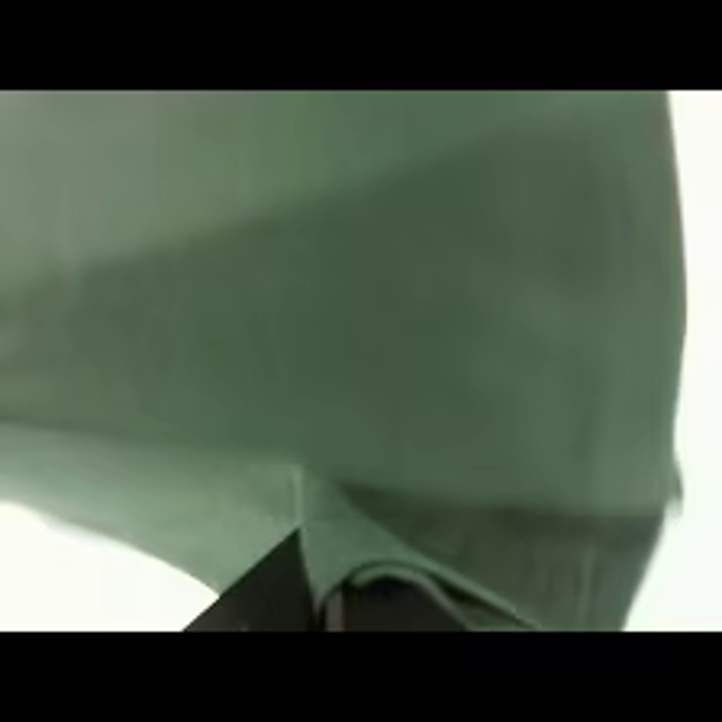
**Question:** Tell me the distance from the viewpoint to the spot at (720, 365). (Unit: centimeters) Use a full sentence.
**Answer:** The depth of the spot at (720, 365) is 19.7 cm.

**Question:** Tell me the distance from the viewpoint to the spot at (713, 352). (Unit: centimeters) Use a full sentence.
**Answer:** The depth of the spot at (713, 352) is 19.6 cm.

